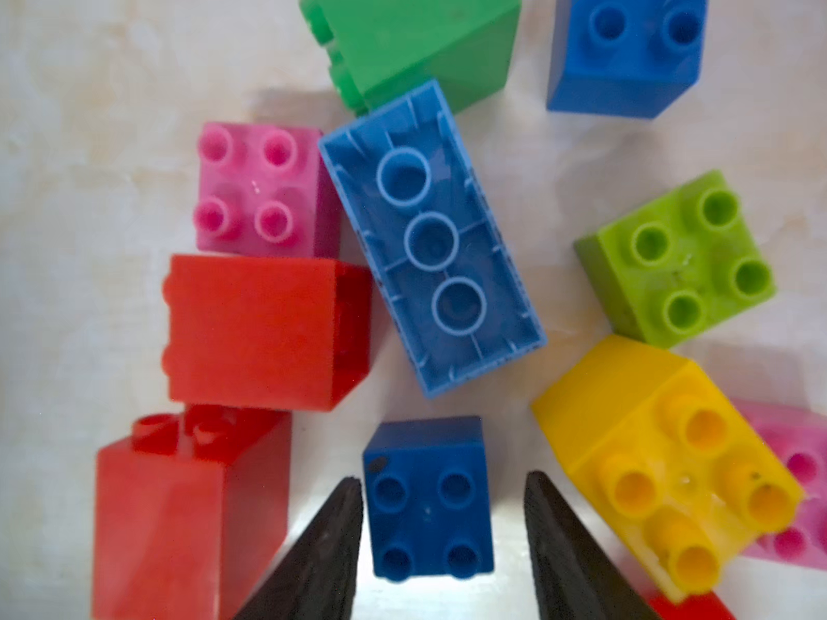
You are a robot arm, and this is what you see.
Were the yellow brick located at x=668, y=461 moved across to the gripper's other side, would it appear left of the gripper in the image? Yes
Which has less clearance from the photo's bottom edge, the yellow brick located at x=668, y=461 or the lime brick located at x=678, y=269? The yellow brick
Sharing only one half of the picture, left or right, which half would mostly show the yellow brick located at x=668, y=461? Right
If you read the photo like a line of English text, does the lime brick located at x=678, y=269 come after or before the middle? After
